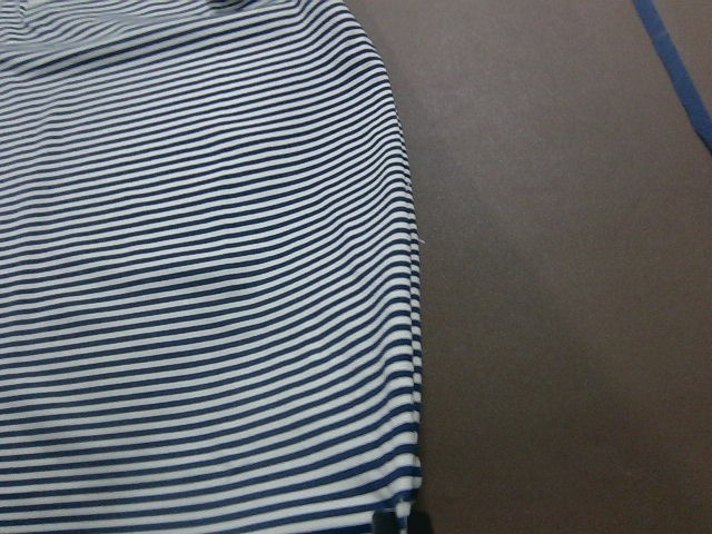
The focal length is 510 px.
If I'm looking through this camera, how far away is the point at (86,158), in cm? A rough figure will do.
32
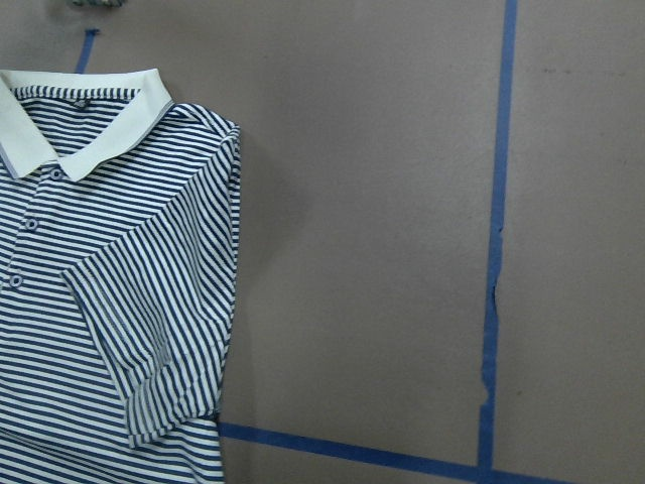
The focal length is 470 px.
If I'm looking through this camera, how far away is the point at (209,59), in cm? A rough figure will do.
44
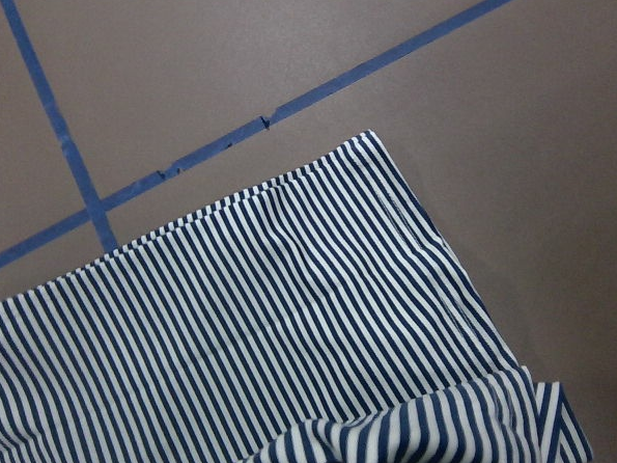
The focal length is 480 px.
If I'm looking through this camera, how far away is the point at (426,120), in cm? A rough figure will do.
31
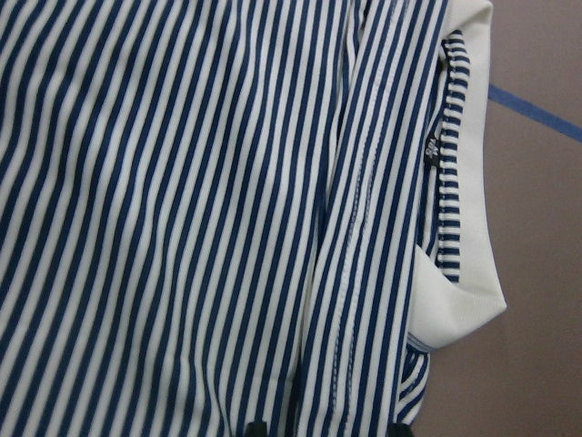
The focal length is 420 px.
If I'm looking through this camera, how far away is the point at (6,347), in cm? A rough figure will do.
14
